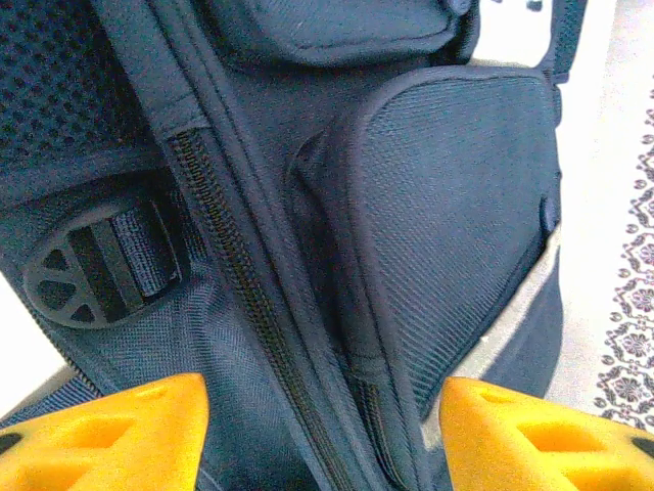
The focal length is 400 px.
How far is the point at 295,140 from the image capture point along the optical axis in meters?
0.124

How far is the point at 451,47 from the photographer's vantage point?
0.571ft

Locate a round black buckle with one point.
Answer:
(87, 271)

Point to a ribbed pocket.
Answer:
(460,225)

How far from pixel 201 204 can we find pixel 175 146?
14mm

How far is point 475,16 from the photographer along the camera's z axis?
17.3cm

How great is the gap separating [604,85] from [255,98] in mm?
646

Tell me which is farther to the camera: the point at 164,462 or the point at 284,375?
the point at 284,375

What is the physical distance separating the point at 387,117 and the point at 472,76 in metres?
0.068

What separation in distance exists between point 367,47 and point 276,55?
0.122 feet

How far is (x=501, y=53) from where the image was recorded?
20.6cm

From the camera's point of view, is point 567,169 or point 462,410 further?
point 567,169

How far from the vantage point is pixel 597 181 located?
22.15 inches

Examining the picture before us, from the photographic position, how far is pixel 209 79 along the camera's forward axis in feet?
0.298

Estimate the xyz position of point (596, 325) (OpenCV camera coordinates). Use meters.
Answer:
(0.383, 0.107, 0.552)

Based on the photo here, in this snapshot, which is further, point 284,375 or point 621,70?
point 621,70

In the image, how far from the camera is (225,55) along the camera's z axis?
10.1 cm

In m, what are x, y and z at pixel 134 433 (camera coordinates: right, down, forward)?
(-0.031, 0.030, 0.066)

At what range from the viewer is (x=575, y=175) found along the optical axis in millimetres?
483
